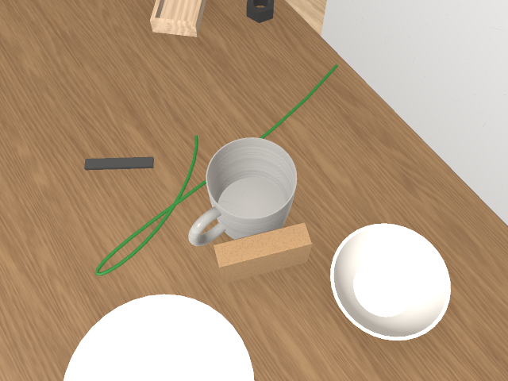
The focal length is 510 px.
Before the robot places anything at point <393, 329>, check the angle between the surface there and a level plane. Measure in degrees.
52 deg.
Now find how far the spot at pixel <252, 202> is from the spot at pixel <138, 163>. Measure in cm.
12.5 centimeters.
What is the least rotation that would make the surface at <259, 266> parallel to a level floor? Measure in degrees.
90 deg.
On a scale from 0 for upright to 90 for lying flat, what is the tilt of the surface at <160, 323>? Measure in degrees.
57 deg.
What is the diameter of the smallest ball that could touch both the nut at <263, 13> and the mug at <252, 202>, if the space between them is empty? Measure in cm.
20.6 centimeters.
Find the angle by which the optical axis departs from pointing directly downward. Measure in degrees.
25 deg.
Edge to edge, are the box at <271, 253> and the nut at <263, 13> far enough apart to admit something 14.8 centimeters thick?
Yes.
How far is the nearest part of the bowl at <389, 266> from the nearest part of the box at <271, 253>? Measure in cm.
2.1 centimeters.
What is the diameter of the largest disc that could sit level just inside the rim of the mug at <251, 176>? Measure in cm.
7.7 centimeters.
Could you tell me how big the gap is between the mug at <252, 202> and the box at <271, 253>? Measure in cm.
0.6 centimeters.
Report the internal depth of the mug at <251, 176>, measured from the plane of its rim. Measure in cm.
7.0 centimeters.
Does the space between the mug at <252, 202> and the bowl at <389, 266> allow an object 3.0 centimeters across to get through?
Yes.
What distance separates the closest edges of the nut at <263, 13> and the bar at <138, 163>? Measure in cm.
21.5 centimeters.
